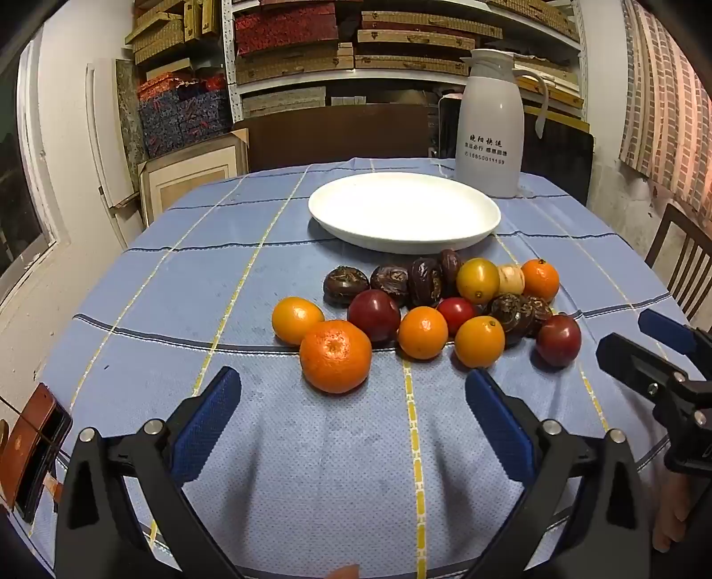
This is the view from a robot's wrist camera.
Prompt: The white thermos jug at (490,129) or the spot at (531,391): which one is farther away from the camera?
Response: The white thermos jug at (490,129)

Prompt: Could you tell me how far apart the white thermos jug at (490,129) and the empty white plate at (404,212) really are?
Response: 242 mm

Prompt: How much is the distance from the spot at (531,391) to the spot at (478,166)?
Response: 424 mm

